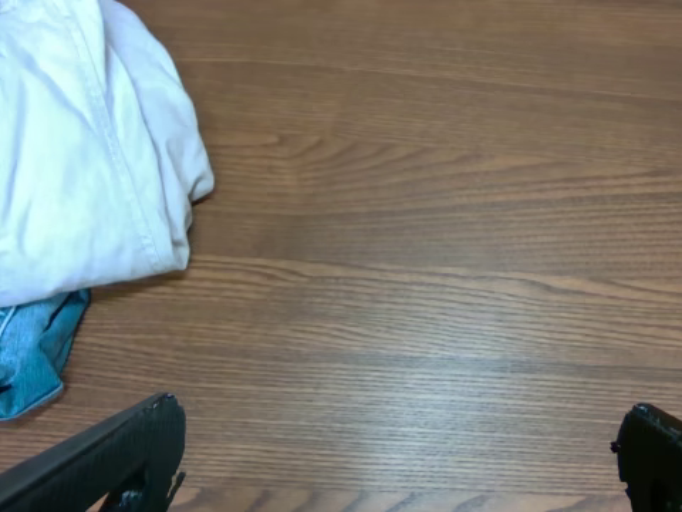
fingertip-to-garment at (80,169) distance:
31 cm.
